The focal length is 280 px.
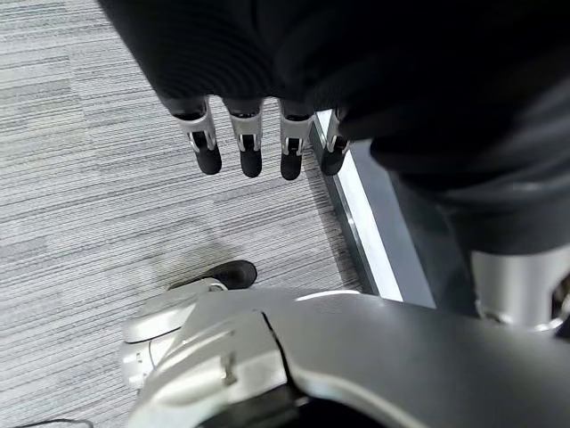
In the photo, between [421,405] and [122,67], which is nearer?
[421,405]

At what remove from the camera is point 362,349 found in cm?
8.0

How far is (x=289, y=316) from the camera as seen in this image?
11.0 cm

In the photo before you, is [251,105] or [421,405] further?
[251,105]

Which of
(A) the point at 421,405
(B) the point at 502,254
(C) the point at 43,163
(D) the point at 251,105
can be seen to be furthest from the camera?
(C) the point at 43,163

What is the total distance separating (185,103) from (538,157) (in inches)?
4.30

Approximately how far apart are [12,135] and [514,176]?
0.771 meters

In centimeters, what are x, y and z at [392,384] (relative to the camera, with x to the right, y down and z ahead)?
(2.3, 3.6, 6.4)

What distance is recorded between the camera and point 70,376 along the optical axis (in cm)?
49.9

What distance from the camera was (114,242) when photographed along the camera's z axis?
548 mm

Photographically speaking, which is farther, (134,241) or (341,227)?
(341,227)

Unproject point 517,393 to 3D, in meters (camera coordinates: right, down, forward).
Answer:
(0.046, 0.033, 0.056)

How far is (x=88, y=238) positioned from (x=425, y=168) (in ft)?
2.081

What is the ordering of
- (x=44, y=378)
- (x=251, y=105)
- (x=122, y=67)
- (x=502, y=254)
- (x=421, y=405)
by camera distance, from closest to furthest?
(x=421, y=405) < (x=502, y=254) < (x=251, y=105) < (x=44, y=378) < (x=122, y=67)

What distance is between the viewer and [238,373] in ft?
0.257

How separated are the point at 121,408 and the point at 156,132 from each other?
547 mm

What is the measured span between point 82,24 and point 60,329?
2.081 ft

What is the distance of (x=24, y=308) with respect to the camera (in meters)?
0.495

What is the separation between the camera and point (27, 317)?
494mm

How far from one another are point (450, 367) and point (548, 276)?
0.050m

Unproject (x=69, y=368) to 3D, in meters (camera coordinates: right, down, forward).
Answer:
(-0.402, 0.251, 0.499)

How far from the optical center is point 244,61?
70 mm

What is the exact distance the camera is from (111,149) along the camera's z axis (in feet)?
1.877
